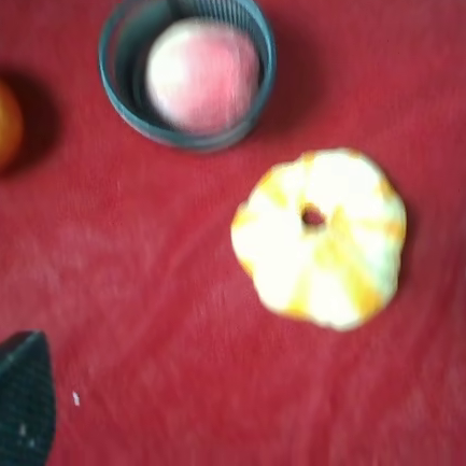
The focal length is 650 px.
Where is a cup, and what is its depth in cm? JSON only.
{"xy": [188, 142], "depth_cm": 35.1}
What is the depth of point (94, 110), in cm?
42.7
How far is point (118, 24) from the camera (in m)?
0.347
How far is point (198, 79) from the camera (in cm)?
35.4
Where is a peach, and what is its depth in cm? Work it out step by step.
Position in the image: (203, 72)
Endpoints: (180, 128), (222, 22)
Size in pixels = sqrt((222 - 180)^2 + (128 - 22)^2) = 114 px
Actual size: about 6.6 cm
Distance from the camera = focal length * actual size / size in pixels = 650 * 6.6 / 114 = 37.6 cm
